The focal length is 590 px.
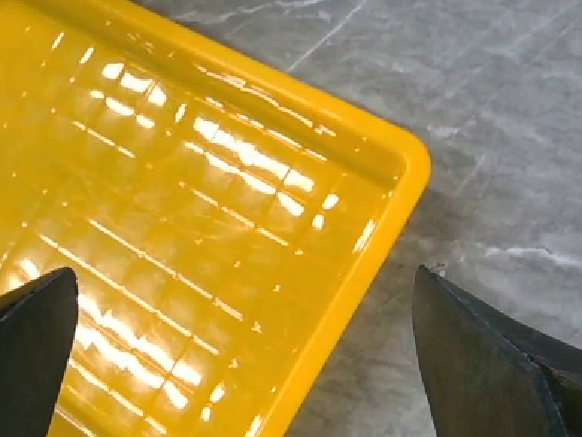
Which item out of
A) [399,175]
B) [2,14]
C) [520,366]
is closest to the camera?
[520,366]

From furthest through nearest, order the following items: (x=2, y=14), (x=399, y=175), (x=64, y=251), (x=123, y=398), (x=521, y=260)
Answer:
1. (x=2, y=14)
2. (x=64, y=251)
3. (x=123, y=398)
4. (x=521, y=260)
5. (x=399, y=175)

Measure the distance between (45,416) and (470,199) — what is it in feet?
0.867

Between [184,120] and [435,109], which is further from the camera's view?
[184,120]

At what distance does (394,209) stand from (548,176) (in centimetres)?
10.8

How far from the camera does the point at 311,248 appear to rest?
1.127 ft

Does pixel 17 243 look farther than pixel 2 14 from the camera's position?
No

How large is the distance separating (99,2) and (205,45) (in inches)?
2.82

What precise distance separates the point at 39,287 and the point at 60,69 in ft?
1.008

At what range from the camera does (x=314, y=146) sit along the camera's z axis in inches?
13.72

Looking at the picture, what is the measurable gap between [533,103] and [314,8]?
144 millimetres

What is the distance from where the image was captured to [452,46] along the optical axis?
351 mm

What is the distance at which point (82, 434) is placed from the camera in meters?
0.345

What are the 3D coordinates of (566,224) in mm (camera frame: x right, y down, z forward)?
(148, 3, 323)

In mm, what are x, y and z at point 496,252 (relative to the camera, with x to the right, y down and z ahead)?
(112, 19, 326)

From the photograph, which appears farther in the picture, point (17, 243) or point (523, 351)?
point (17, 243)

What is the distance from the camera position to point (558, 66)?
0.339 m

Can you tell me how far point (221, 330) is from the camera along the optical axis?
1.127 ft

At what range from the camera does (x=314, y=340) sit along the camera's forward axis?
0.273m

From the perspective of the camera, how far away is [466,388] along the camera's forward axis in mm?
113

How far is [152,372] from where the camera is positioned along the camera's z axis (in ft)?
1.136

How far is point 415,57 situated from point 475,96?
0.139ft

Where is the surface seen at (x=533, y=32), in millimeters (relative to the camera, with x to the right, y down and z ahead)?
(141, -109, 345)
